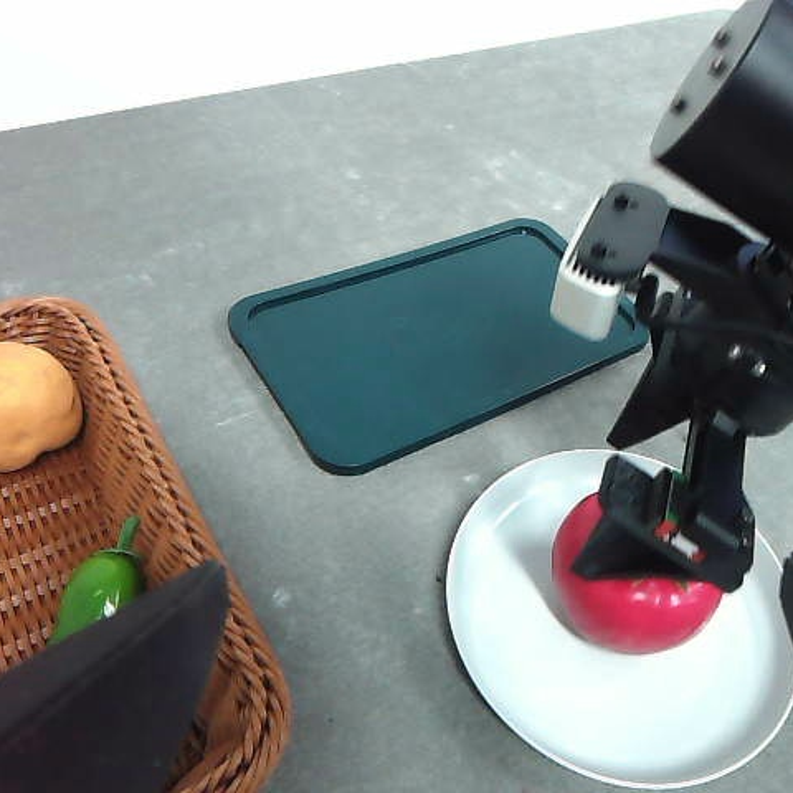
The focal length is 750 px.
1. Of two statements, 'the green pepper at pixel (108, 579) is left of the centre' and 'the green pepper at pixel (108, 579) is right of the centre', which is true, the first or the second?
the first
2. If the gripper's lateral error is its position minus the tomato at pixel (630, 615)'s, with rightward positive in the camera view, is that error positive or negative?
negative
3. If a hook dragged the tomato at pixel (630, 615) horizontally until it lined up with the picture's centre, would it move left or right?
left
4. Pushing it toward the image centre, which direction does the wicker basket at pixel (38, 519) go: right or left?
right
